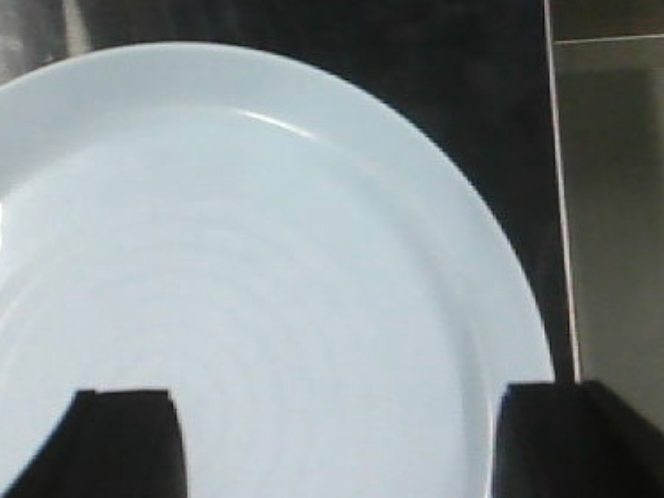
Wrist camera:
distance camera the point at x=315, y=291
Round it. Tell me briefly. Somewhere near 9 inches.
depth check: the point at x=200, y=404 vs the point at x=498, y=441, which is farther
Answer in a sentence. That would be the point at x=200, y=404.
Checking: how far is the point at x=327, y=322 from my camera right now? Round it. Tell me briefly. About 9 inches.
